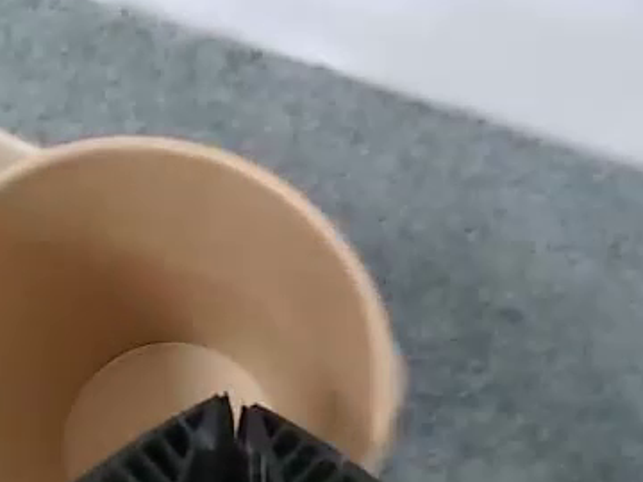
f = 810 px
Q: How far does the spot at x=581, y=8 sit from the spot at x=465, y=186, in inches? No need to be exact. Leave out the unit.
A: 3
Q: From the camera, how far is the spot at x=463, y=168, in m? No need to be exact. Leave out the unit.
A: 0.37
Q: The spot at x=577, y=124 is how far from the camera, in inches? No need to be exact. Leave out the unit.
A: 15
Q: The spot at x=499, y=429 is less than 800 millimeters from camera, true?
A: yes
